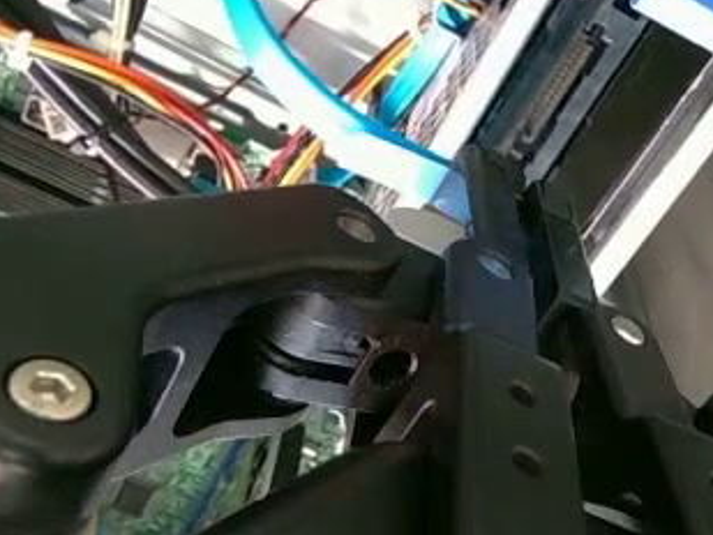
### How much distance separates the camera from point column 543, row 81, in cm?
16.3 centimeters.

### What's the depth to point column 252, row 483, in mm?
340 millimeters.

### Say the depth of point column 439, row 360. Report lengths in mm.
99 millimeters.

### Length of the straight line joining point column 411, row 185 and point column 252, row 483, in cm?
20.9 centimeters.

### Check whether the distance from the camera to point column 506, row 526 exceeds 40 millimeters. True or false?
True.

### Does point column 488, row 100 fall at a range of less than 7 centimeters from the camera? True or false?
False.

